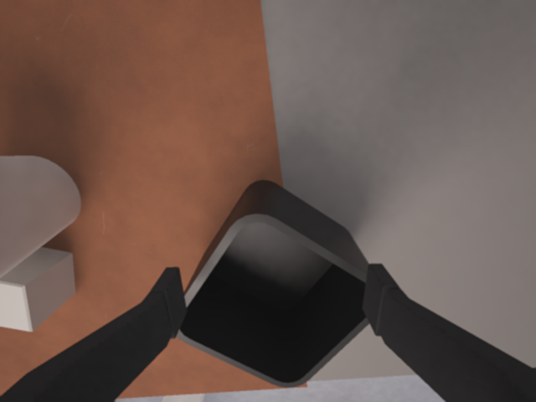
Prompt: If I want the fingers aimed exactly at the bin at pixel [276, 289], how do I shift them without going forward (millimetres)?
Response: 4 mm right, 64 mm down.

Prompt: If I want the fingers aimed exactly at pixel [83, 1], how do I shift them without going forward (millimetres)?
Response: 115 mm left, 143 mm up.

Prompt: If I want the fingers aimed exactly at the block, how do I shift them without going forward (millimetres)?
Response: 173 mm left, 42 mm down.

